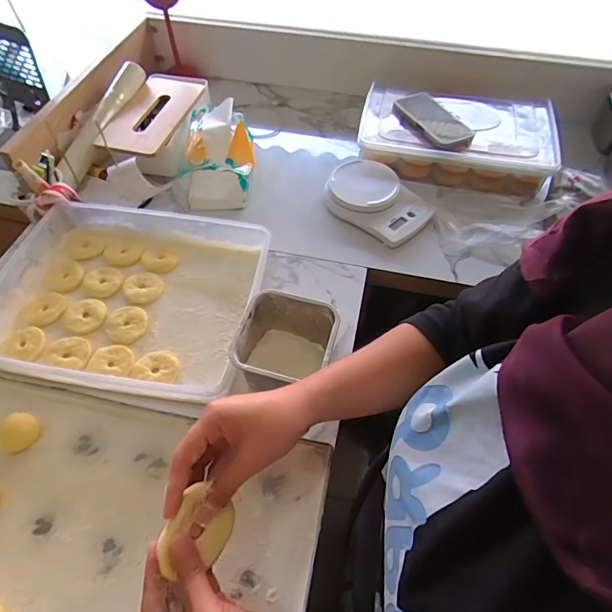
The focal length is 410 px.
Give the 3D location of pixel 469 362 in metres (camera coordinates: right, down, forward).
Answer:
(0.110, 0.038, 0.278)

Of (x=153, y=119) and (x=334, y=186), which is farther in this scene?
(x=153, y=119)

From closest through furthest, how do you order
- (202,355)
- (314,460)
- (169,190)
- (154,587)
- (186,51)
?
(154,587) < (314,460) < (202,355) < (169,190) < (186,51)

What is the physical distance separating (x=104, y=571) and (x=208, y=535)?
212 mm

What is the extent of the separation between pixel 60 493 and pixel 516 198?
2.652ft

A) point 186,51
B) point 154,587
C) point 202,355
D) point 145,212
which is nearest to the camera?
point 154,587

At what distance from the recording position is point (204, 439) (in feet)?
1.061

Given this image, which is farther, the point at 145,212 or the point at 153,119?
the point at 153,119

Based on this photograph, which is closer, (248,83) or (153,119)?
(153,119)

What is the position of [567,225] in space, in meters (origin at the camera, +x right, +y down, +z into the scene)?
(0.156, -0.048, 0.246)

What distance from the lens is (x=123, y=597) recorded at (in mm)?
426

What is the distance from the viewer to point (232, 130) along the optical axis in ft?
2.315

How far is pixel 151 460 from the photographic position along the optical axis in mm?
503

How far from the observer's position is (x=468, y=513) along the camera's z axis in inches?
8.73

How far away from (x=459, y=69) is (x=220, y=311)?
0.661 m

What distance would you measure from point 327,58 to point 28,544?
3.313 feet

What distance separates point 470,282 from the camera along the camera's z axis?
652mm

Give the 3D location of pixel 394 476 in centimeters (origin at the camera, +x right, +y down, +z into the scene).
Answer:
(6.0, 11.6, 28.2)

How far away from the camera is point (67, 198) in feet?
2.190

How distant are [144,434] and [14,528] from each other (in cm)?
16.3

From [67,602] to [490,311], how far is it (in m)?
0.498

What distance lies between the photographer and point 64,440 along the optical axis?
1.708ft

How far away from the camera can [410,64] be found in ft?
2.755
